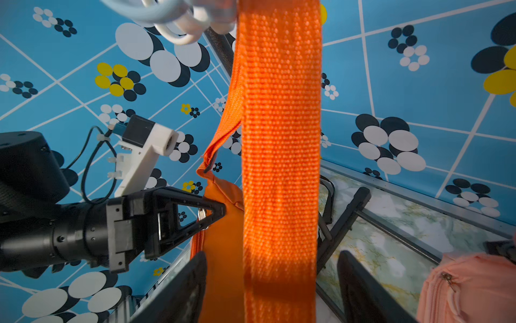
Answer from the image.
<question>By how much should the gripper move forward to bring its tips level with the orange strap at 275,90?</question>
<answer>14 millimeters</answer>
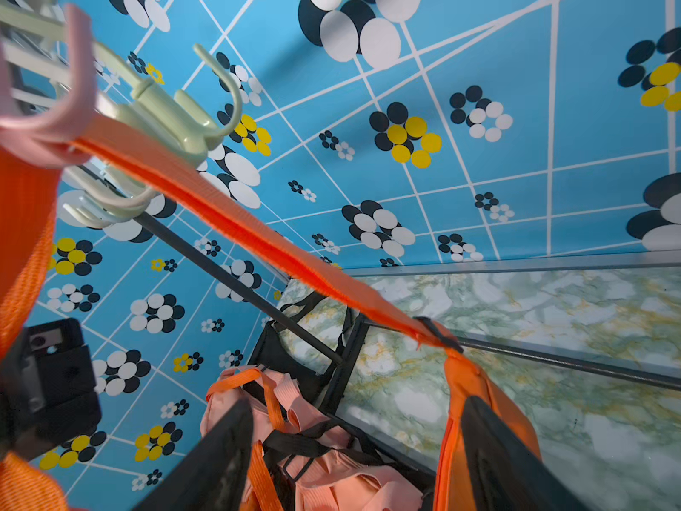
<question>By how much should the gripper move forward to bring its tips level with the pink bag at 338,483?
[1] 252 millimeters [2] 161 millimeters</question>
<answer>[2] 161 millimeters</answer>
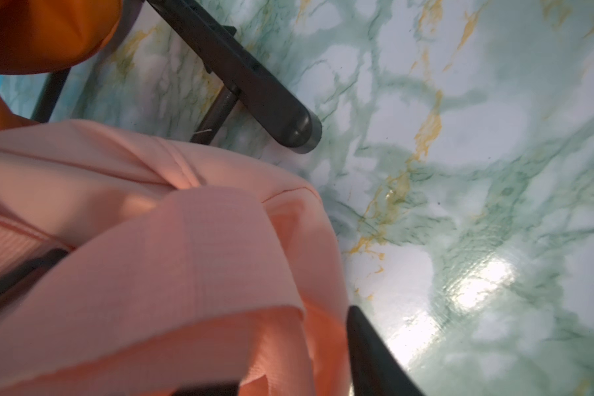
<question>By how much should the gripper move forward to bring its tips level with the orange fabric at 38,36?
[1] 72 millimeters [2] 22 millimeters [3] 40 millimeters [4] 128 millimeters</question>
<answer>[4] 128 millimeters</answer>
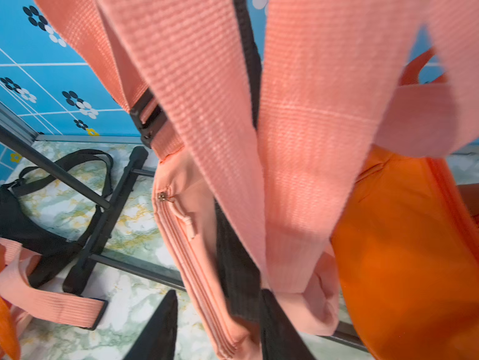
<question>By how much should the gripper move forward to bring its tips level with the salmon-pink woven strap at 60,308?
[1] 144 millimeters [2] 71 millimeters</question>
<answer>[1] 144 millimeters</answer>
